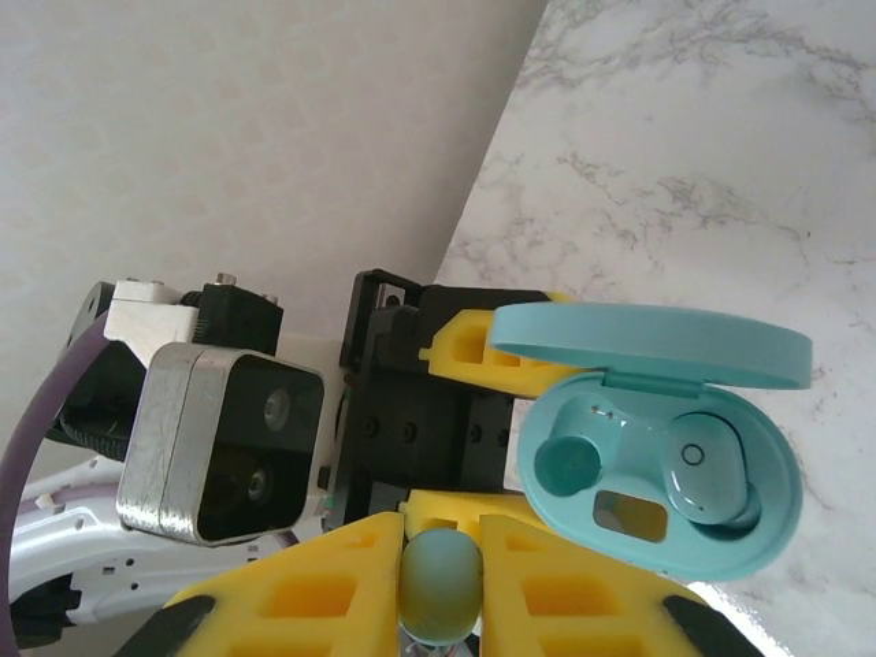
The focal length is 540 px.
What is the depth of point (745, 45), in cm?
41.2
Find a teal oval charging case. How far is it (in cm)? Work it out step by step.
Location: (649, 464)
Edges: (520, 432), (791, 451)
Apparent size = sqrt((791 - 520)^2 + (451 - 432)^2) = 272 px
Actual size: about 5.6 cm
Distance = focal length * actual size / apparent size = 540 * 5.6 / 272 = 11.1 cm
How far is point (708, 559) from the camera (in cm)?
10.4
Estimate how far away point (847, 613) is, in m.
0.288
